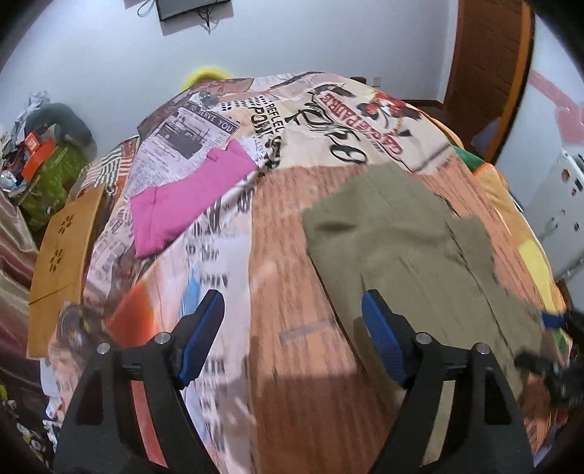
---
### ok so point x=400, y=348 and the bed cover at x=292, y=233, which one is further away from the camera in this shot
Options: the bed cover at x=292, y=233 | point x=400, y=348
the bed cover at x=292, y=233

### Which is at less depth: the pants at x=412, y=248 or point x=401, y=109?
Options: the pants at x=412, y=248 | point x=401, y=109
the pants at x=412, y=248

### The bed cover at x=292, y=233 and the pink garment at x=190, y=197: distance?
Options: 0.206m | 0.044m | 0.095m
0.206m

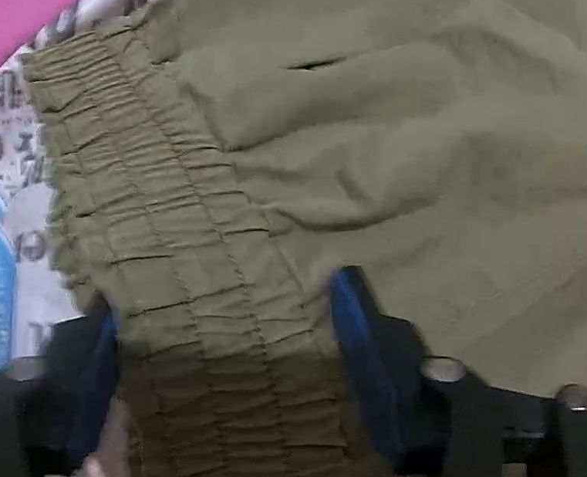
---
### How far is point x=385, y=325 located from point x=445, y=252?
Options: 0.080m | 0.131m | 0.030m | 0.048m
0.048m

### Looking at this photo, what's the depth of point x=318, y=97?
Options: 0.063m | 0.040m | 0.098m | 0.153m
0.153m

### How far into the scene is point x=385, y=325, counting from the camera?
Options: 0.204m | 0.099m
0.099m

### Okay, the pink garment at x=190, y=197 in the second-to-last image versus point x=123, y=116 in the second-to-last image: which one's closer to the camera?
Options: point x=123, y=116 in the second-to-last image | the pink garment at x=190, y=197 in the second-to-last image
the pink garment at x=190, y=197 in the second-to-last image

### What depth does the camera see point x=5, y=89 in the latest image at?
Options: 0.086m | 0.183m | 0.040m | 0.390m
0.183m

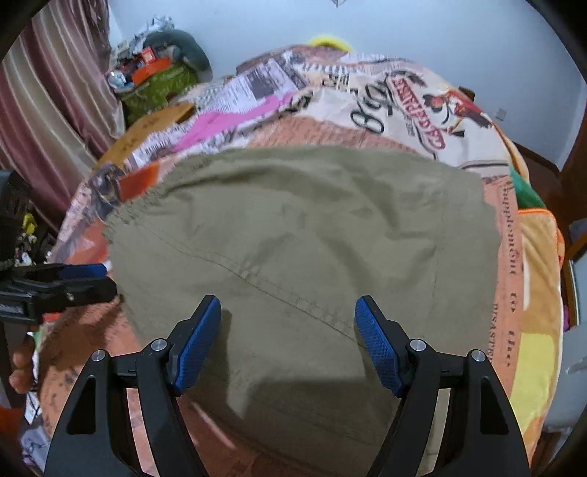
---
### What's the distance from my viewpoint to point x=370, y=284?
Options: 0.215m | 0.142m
0.142m

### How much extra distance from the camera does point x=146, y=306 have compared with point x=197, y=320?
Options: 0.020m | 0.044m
0.044m

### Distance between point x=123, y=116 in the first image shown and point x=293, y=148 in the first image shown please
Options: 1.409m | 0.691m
1.409m

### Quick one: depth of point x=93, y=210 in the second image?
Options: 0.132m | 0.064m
0.132m

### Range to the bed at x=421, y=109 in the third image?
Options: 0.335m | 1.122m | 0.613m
0.335m

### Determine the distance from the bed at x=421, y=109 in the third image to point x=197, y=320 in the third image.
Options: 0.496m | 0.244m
0.496m

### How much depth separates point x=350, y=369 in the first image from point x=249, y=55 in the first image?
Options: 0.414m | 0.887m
0.887m

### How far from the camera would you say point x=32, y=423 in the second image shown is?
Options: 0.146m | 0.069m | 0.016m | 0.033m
0.069m

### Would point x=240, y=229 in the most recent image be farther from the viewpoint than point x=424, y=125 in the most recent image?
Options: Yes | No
No

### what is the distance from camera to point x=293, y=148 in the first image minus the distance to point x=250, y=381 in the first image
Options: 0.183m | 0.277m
0.183m

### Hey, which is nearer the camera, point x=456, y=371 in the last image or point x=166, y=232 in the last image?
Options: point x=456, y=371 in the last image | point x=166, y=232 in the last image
point x=456, y=371 in the last image

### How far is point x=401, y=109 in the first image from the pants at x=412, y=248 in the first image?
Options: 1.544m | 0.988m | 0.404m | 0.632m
0.404m

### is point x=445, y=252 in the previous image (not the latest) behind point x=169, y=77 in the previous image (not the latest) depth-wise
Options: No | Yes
No

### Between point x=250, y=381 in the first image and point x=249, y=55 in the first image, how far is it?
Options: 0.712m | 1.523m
1.523m

